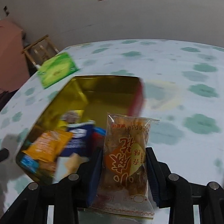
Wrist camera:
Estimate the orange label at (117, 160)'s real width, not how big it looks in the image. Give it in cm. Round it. Roughly 3 cm.
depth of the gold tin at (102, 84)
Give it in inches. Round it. 12 in or so.
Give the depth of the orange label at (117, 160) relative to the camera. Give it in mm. 102 mm.
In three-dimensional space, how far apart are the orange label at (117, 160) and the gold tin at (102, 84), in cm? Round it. Somewhere around 22 cm.
